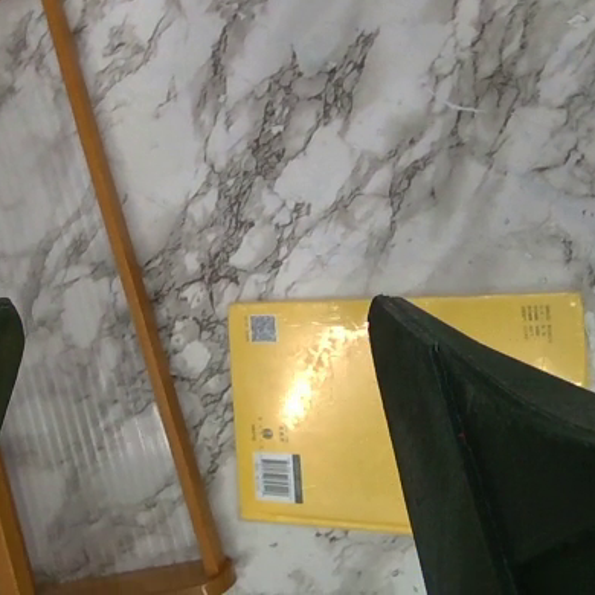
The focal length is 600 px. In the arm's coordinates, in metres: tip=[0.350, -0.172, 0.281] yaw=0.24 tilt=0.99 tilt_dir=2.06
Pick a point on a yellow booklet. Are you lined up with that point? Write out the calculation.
Yellow booklet: at (315, 453)
Where the gripper would land, going straight down: (349, 289)
Gap right in the picture ≈ -0.023 m
Gap up in the picture ≈ -0.107 m
Picture right, in the arm's axes = (cos(yaw), sin(yaw)) = (cos(0.24), sin(0.24)) = (0.971, 0.238)
Picture up, in the arm's axes = (-sin(yaw), cos(yaw)) = (-0.238, 0.971)
Move = gap right * picture right + gap up * picture up = -0.023 * (0.971, 0.238) + (-0.107) * (-0.238, 0.971) = (0.003, -0.109) m
New position = tip + move = (0.350, -0.172) + (0.003, -0.109) = (0.353, -0.281) m
Length of the move = sqrt(0.003^2 + (-0.109)^2) = 0.109 m
Lined up (within 0.02 m)? 0.109 >= 0.02, so no
